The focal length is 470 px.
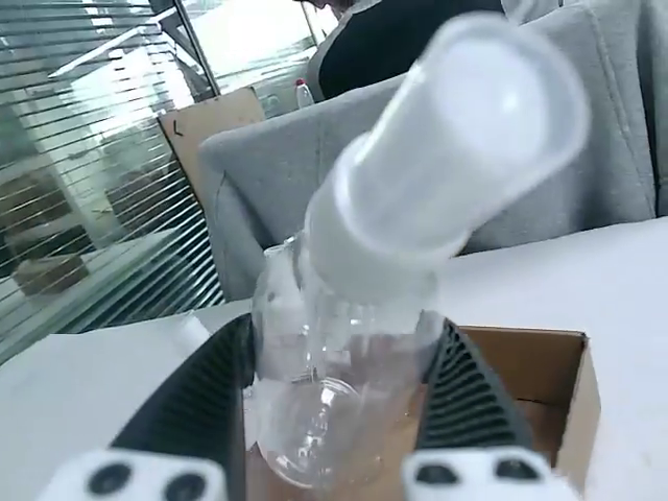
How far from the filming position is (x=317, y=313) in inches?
4.25

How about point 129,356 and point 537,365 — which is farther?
point 129,356

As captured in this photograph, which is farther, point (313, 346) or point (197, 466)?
point (313, 346)

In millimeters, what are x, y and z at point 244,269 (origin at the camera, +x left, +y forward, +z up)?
(120, 565, -23)

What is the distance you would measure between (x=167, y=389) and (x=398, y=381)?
5.3cm

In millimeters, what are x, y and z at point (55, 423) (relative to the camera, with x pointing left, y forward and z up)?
(276, 451, -165)

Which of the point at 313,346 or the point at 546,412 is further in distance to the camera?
the point at 546,412

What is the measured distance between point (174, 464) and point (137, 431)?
0.043 feet

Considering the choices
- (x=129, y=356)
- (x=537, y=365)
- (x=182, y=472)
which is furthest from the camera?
(x=129, y=356)

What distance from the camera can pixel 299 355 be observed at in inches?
4.49

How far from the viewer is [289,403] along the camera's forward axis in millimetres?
123

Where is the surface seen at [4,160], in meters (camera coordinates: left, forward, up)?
(0.570, 0.788, 0.152)

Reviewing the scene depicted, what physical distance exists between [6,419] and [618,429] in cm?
56.4

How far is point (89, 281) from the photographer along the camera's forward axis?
2.808ft

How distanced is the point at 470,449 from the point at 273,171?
424mm

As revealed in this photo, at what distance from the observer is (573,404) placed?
0.20m

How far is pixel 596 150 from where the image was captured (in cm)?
39.8

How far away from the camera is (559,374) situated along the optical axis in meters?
0.25

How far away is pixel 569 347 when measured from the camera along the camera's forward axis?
0.24 meters

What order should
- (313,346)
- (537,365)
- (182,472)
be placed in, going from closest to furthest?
1. (182,472)
2. (313,346)
3. (537,365)

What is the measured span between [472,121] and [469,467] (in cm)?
5.3

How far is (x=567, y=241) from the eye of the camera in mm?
411

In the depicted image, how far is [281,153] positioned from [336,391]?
373mm
